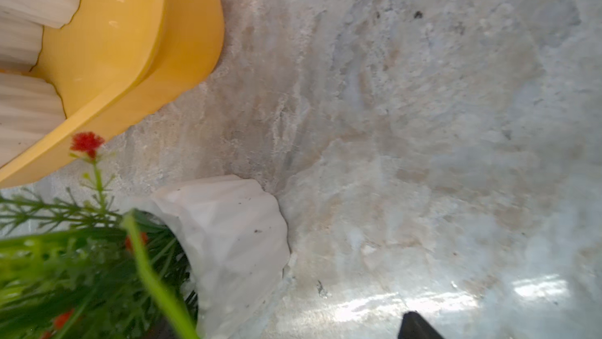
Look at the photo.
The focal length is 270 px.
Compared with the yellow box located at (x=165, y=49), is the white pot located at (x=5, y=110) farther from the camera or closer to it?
Farther.

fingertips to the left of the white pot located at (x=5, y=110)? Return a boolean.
False

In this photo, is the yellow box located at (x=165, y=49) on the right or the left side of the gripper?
Left.

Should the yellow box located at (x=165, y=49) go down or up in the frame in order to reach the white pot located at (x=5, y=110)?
Down.

